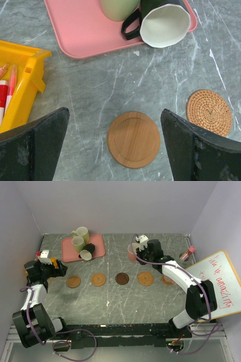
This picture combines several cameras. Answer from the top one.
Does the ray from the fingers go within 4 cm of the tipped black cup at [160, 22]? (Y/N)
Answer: N
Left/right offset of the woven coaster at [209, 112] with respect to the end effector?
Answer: right: 7.0 in
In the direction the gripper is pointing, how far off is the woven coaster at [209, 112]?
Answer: 3.5 in
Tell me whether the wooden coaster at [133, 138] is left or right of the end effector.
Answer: right
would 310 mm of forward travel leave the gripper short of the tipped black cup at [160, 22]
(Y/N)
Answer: N
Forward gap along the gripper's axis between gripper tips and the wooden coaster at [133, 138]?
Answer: 1.1 in
